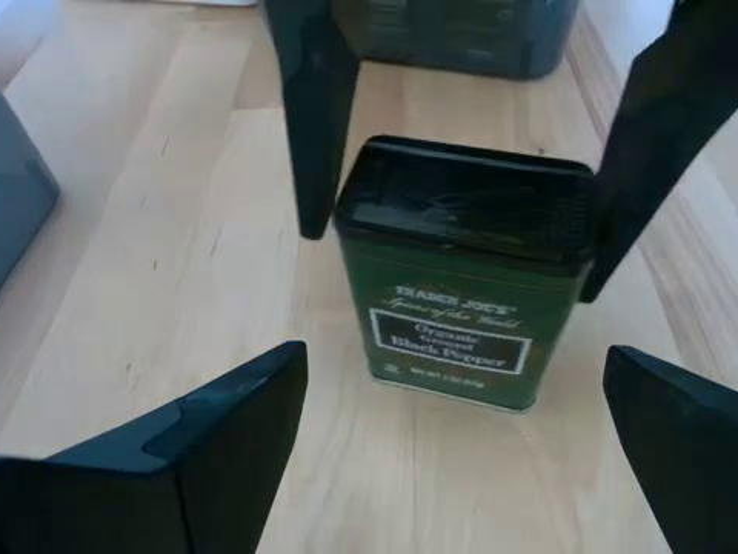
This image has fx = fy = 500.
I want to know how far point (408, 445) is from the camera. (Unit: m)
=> ~0.158 m
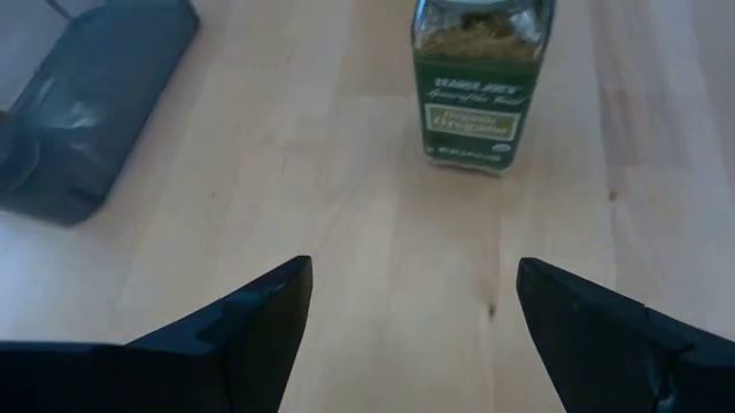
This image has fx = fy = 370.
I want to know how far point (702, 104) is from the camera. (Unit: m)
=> ~0.176 m
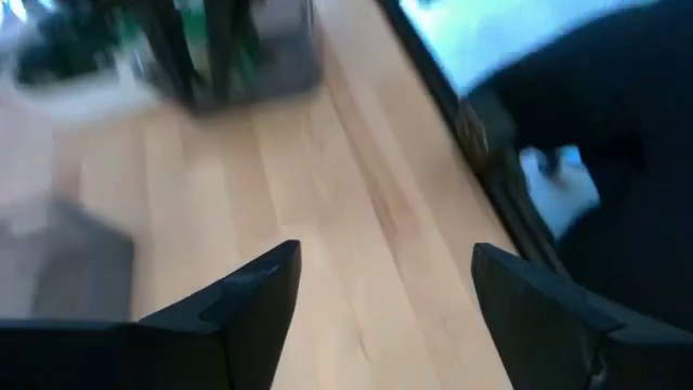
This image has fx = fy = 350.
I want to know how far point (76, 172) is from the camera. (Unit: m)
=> ~0.444 m
